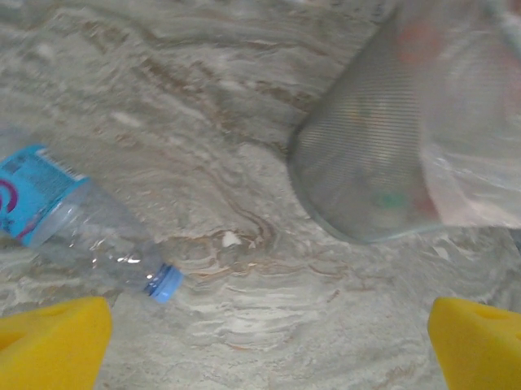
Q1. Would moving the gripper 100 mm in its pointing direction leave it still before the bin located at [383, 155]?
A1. yep

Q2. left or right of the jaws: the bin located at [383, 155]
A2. right

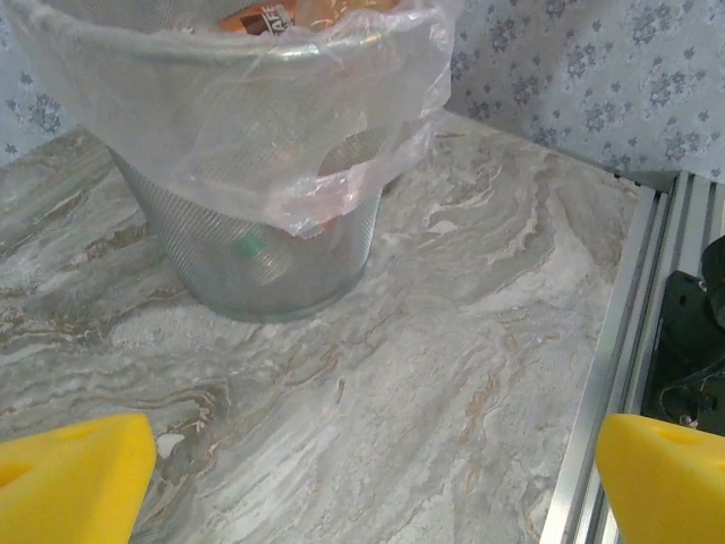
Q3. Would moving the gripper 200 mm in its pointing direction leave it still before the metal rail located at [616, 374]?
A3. yep

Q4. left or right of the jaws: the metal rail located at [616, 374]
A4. right

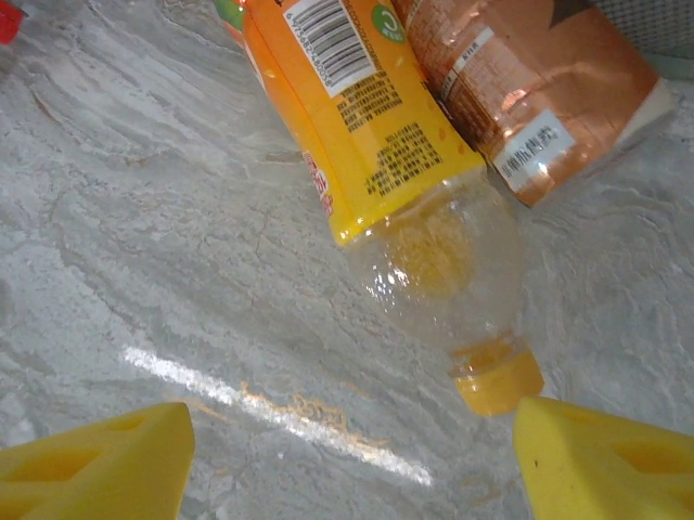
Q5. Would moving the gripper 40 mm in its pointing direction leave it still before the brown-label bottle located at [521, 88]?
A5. yep

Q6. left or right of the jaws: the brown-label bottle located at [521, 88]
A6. right

